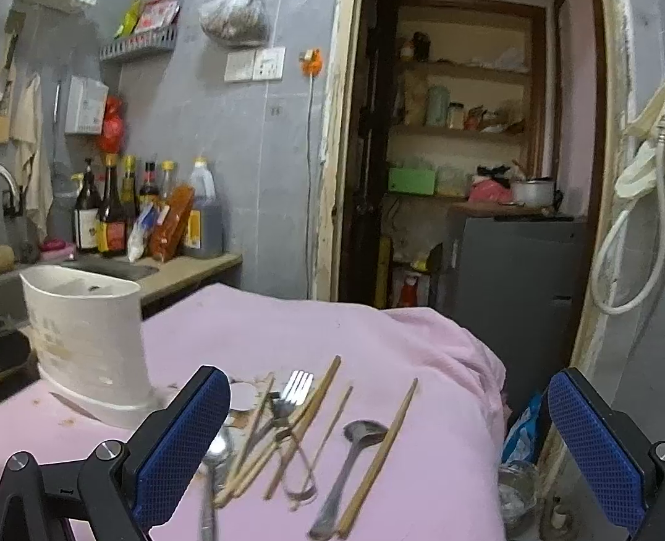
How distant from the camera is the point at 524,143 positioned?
6.127 feet

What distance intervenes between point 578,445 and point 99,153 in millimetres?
1292

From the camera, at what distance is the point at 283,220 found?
955 mm

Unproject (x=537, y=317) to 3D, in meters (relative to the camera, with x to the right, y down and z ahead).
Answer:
(0.704, 0.168, 1.171)

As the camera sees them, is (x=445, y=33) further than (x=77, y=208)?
Yes

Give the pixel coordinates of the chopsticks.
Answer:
[383,457]

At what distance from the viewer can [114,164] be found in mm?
861

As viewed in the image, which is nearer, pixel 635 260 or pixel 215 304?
pixel 215 304

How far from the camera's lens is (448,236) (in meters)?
1.53

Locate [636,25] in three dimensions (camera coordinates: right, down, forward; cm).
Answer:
(73.9, -62.4, 56.8)

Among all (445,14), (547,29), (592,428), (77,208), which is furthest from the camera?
(445,14)

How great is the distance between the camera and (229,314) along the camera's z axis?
0.58m

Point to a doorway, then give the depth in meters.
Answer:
[475,122], 1.925 meters

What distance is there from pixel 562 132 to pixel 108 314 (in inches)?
78.09

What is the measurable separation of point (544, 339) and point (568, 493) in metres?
0.56

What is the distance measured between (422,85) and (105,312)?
2126 millimetres

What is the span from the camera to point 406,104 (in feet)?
6.54

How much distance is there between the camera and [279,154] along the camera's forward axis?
0.92m

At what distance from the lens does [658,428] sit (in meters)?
0.54
